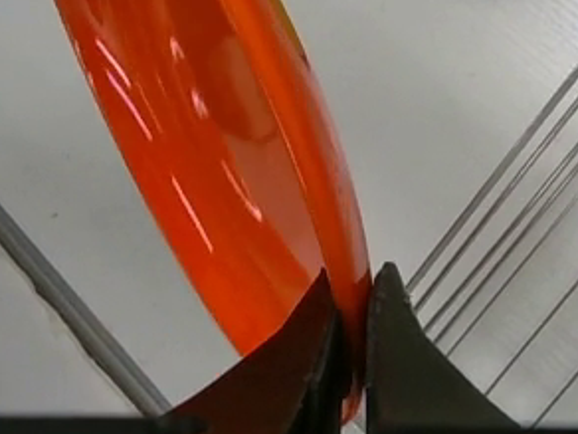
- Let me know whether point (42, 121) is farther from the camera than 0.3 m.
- Yes
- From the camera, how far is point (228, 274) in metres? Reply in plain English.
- Close to 0.216 m.
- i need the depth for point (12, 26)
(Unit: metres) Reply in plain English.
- It's about 0.637 m away.
